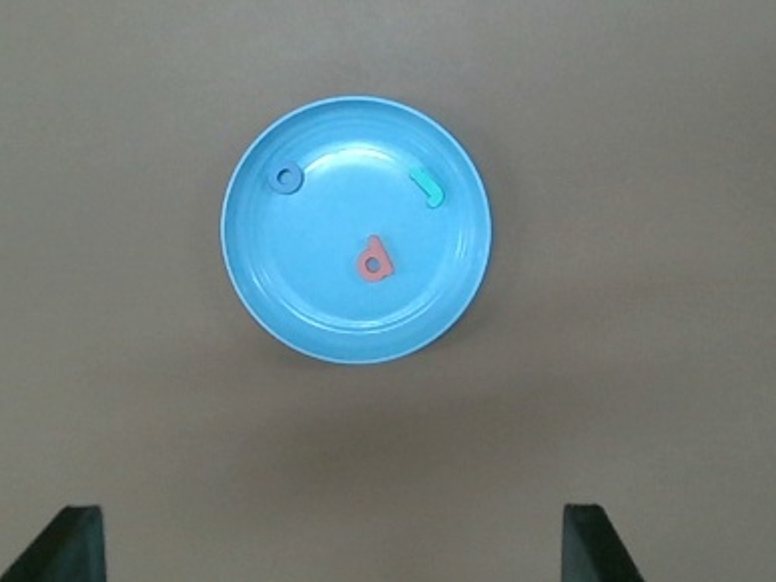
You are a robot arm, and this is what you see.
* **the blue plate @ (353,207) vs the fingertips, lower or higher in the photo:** Higher.
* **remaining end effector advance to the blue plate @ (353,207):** 427 mm.
